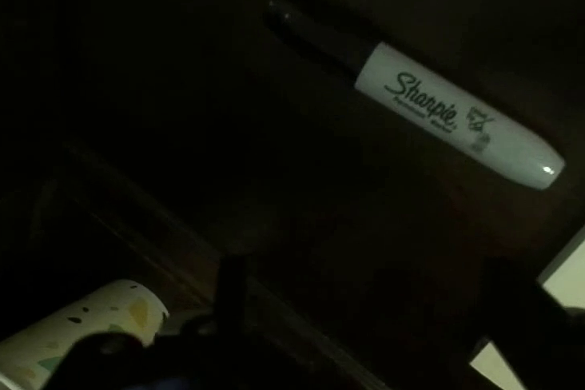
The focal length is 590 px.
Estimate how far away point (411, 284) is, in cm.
28.9
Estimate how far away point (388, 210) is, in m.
0.278
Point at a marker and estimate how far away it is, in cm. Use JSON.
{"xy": [319, 28], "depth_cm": 25.0}
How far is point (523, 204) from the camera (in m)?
0.246
